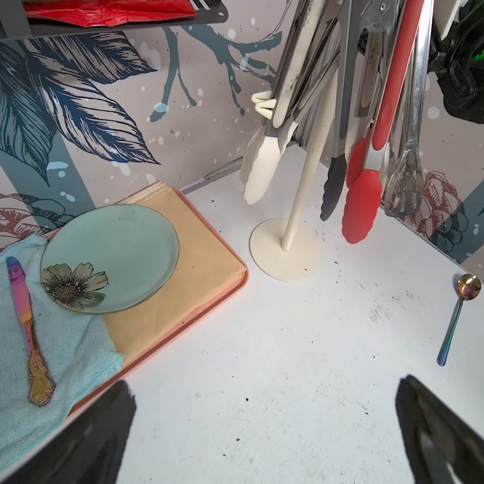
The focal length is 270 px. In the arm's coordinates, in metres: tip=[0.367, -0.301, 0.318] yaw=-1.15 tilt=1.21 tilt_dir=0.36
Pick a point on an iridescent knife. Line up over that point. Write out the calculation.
Iridescent knife: pixel (40, 394)
Going straight down, the gripper lands at: (219, 467)
Offset right in the image ≈ -0.217 m
Offset up in the image ≈ 0.061 m
Image right, in the arm's axes = (cos(yaw), sin(yaw)) = (cos(-1.15), sin(-1.15)) = (0.408, -0.913)
Image up, in the arm's axes = (-sin(yaw), cos(yaw)) = (0.913, 0.408)
Move = offset right * image right + offset up * image up = -0.217 * (0.408, -0.913) + 0.061 * (0.913, 0.408) = (-0.033, 0.223) m
Goal = tip + move = (0.367, -0.301) + (-0.033, 0.223) = (0.334, -0.078) m
Distance to move = sqrt((-0.033)^2 + 0.223^2) = 0.225 m
Lined up to begin with (within 0.02 m)? 0.225 >= 0.02, so no
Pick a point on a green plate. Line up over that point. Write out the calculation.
Green plate: pixel (110, 256)
Going straight down, the gripper lands at: (219, 467)
Offset right in the image ≈ -0.203 m
Offset up in the image ≈ 0.252 m
Image right, in the arm's axes = (cos(yaw), sin(yaw)) = (cos(-1.15), sin(-1.15)) = (0.408, -0.913)
Image up, in the arm's axes = (-sin(yaw), cos(yaw)) = (0.913, 0.408)
Move = offset right * image right + offset up * image up = -0.203 * (0.408, -0.913) + 0.252 * (0.913, 0.408) = (0.147, 0.288) m
Goal = tip + move = (0.367, -0.301) + (0.147, 0.288) = (0.514, -0.013) m
Distance to move = sqrt(0.147^2 + 0.288^2) = 0.323 m
Lined up to begin with (within 0.02 m)? 0.323 >= 0.02, so no
